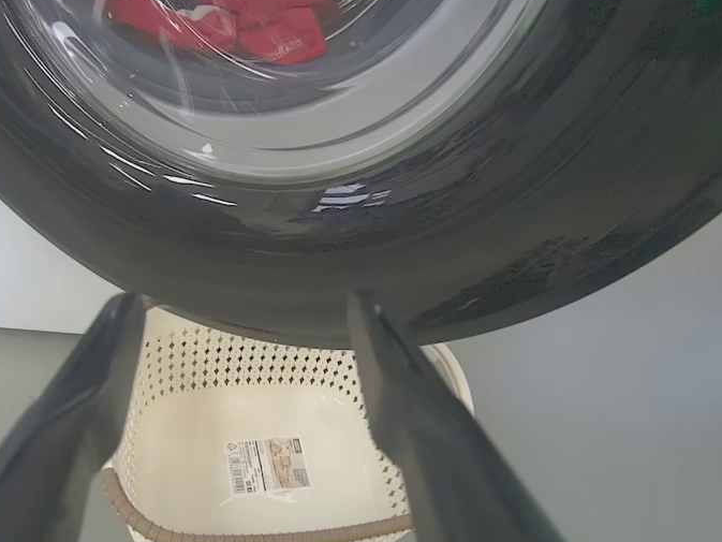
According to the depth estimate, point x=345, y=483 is 54.5 centimeters from the camera.
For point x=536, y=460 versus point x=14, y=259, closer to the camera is point x=14, y=259.
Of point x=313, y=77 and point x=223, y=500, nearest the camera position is point x=313, y=77.
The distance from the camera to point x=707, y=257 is 108.4 centimeters.
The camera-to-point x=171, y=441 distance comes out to 51.4 centimeters.
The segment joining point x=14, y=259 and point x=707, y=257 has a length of 113.9 centimeters.
